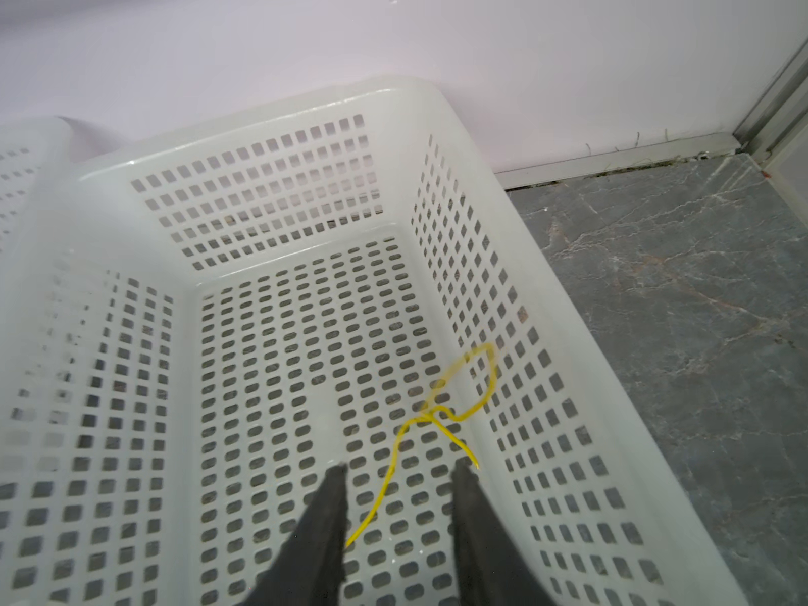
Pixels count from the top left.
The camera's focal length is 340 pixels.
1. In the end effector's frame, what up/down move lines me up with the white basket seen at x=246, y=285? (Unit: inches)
down: 1.5in
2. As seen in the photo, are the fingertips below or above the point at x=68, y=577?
above
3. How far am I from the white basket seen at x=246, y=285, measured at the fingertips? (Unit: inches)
9.4in
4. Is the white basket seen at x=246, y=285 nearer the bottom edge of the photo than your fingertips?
no
